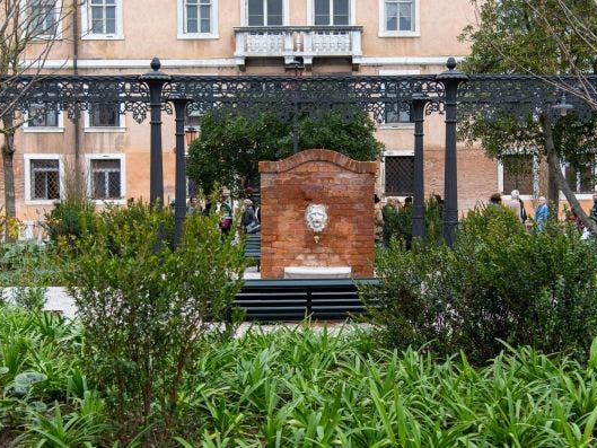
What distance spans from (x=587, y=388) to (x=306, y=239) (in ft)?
26.2

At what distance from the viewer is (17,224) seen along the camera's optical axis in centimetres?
1981

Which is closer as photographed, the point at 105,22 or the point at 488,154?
the point at 488,154

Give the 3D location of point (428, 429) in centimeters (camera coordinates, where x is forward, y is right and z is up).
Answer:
(513, 67, -106)

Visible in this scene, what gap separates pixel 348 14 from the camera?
35.3 meters

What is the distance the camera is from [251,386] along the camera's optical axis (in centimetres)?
579

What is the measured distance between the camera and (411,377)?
6006mm

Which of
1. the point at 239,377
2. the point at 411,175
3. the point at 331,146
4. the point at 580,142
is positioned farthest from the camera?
the point at 411,175

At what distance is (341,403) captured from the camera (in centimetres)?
547

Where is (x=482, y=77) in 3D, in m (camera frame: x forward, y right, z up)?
(14.13, 2.62, 2.09)

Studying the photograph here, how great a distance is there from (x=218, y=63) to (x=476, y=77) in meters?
21.5

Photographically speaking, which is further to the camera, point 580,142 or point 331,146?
point 331,146

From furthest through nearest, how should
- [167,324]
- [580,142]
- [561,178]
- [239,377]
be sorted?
[580,142]
[561,178]
[239,377]
[167,324]

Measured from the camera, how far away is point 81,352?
5.83 meters

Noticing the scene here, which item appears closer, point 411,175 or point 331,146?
point 331,146

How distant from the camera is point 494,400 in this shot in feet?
17.9

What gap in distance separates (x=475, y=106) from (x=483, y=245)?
25.3ft

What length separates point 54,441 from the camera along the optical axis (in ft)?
16.6

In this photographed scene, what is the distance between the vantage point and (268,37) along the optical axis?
34.4 meters

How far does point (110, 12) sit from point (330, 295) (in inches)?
1076

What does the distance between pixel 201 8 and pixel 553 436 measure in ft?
104

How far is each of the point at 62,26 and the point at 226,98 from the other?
22355mm

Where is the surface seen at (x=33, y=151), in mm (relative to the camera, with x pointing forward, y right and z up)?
(34996, -9291, 2531)
